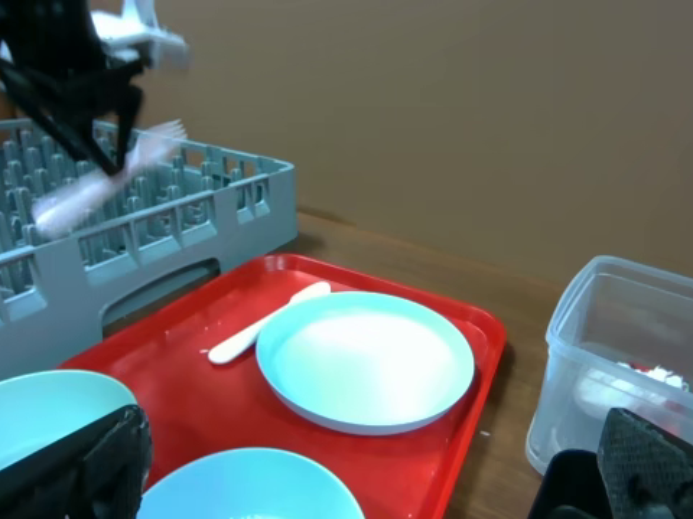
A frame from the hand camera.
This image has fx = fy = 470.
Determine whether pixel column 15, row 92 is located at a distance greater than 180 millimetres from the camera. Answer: Yes.
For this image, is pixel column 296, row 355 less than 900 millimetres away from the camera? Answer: Yes.
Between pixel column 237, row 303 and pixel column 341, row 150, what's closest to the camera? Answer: Pixel column 237, row 303.
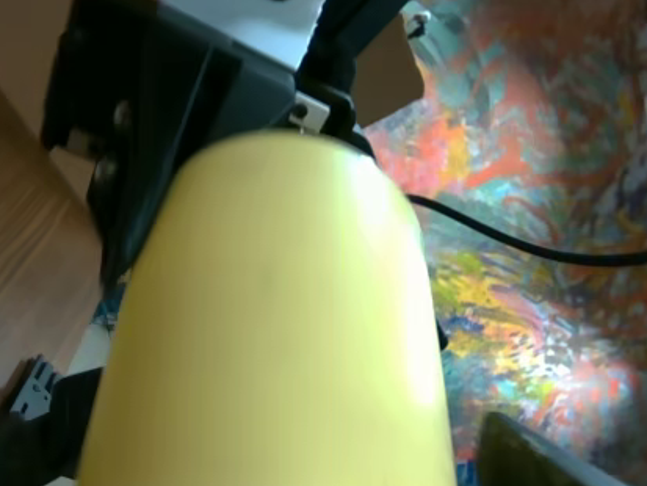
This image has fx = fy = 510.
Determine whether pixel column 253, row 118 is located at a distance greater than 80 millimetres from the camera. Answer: Yes.
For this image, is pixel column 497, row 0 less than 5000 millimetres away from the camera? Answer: Yes.
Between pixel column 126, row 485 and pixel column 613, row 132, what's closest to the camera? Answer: Pixel column 126, row 485.
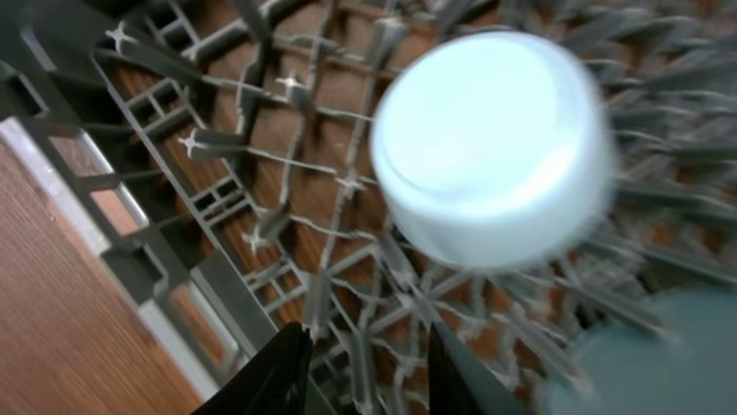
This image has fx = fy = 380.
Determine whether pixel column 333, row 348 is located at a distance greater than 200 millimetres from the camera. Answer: Yes.
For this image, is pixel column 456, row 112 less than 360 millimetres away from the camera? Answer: Yes.
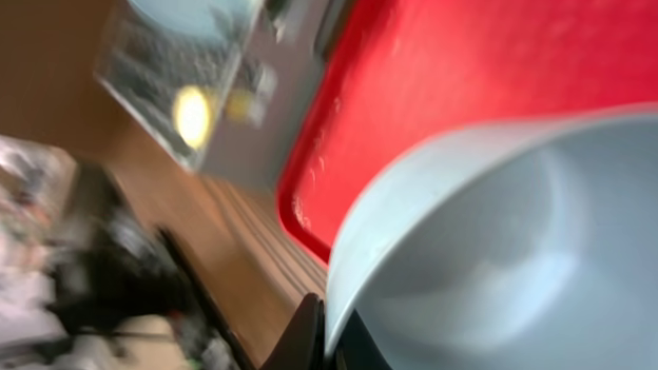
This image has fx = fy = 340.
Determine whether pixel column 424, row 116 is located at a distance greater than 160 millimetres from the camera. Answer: Yes.
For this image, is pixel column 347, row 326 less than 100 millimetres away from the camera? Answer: Yes.
